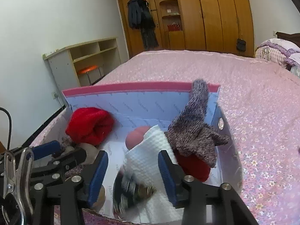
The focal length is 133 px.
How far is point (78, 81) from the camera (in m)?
1.181
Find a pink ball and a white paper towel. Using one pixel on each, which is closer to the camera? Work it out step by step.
Pink ball: at (137, 138), depth ≈ 17.4 cm
White paper towel: at (151, 153), depth ≈ 12.7 cm
Depths: 12.7 < 17.4
Answer: white paper towel
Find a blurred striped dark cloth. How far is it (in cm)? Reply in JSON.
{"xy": [131, 190], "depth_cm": 11.2}
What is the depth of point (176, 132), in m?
0.141
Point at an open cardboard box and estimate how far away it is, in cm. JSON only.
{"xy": [133, 88], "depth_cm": 19.1}
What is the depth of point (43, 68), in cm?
108.4
